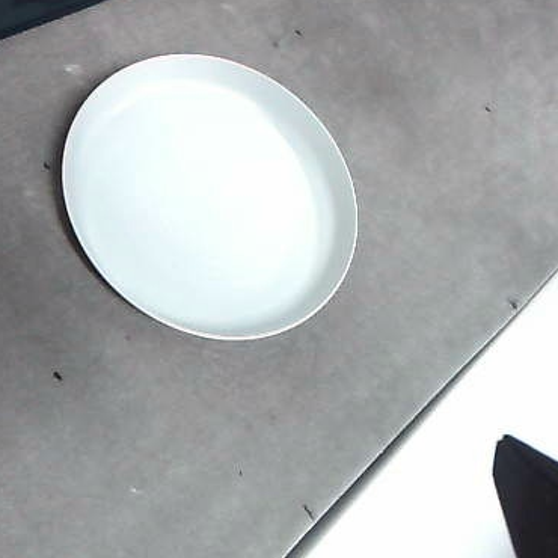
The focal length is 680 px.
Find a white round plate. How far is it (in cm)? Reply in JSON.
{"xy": [210, 198], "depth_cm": 42.7}
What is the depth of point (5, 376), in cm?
35.3
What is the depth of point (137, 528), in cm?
35.4
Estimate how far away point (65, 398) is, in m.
0.360
